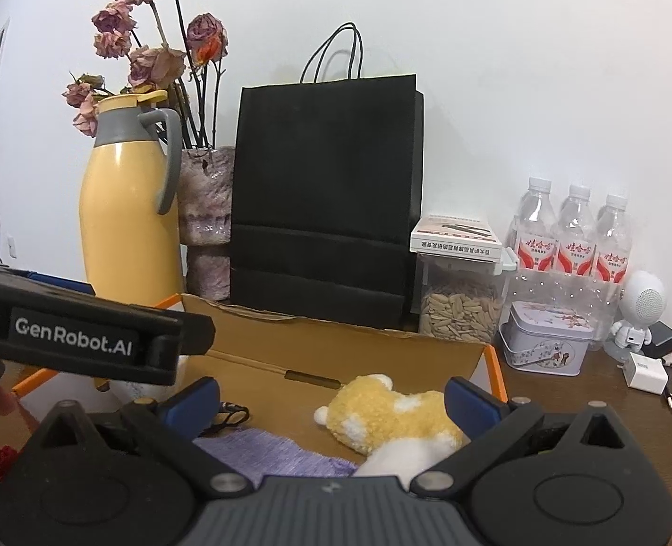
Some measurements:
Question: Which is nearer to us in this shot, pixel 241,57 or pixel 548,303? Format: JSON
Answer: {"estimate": "pixel 548,303"}

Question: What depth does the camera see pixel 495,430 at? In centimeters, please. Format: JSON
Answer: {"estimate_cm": 7.0}

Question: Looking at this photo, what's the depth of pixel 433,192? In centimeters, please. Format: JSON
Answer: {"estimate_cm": 49.4}

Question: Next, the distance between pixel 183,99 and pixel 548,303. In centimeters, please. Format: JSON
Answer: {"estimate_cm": 60.4}

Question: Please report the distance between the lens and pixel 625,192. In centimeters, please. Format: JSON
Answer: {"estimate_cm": 38.5}

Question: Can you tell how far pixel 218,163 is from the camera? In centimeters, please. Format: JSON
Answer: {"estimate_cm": 47.6}

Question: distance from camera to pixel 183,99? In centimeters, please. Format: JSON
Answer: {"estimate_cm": 45.2}

